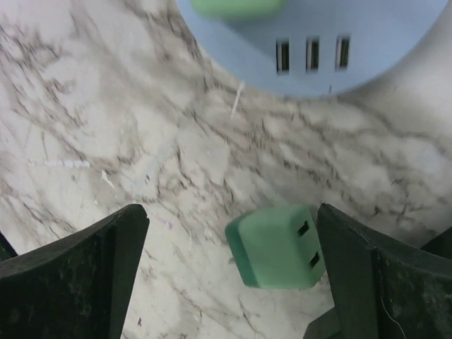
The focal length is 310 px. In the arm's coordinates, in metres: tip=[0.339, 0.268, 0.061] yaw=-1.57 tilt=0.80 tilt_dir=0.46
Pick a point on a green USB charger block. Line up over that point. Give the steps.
Green USB charger block: at (271, 234)
Going straight down, the gripper lands at: (263, 189)
Error right in the image ≈ 0.017 m
Error up in the image ≈ -0.014 m
Image right, in the arm's axes = (cos(yaw), sin(yaw)) = (cos(-1.57), sin(-1.57)) = (0.001, -1.000)
Image up, in the arm's axes = (-sin(yaw), cos(yaw)) = (1.000, 0.001)
Move = error right × image right + error up × image up = 0.017 × (0.001, -1.000) + (-0.014) × (1.000, 0.001) = (-0.014, -0.017) m
Target = tip + move = (0.339, 0.268) + (-0.014, -0.017) = (0.325, 0.251) m
Length of the move = √((-0.014)² + (-0.017)²) = 0.022 m
Already lined up (within 0.02 m)? 0.022 ≥ 0.02, so no
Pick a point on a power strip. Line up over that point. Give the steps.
Power strip: at (306, 52)
Going straight down, the gripper lands at: (263, 189)
Error right in the image ≈ 0.034 m
Error up in the image ≈ 0.071 m
Image right, in the arm's axes = (cos(yaw), sin(yaw)) = (cos(-1.57), sin(-1.57)) = (0.001, -1.000)
Image up, in the arm's axes = (-sin(yaw), cos(yaw)) = (1.000, 0.001)
Move = error right × image right + error up × image up = 0.034 × (0.001, -1.000) + 0.071 × (1.000, 0.001) = (0.071, -0.034) m
Target = tip + move = (0.339, 0.268) + (0.071, -0.034) = (0.410, 0.234) m
Length of the move = √(0.071² + (-0.034)²) = 0.079 m
Already lined up (within 0.02 m)? 0.079 ≥ 0.02, so no
